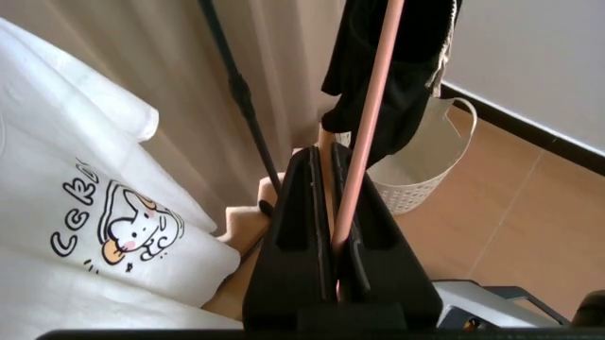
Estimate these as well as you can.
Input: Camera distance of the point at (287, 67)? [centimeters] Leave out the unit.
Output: 97.6
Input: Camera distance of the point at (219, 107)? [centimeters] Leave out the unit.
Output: 86.6
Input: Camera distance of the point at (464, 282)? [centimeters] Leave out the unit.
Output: 82.4
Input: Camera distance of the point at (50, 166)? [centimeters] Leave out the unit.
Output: 37.3
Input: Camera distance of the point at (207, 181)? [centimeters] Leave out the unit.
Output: 106.5
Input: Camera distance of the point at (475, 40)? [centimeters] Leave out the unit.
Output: 115.4
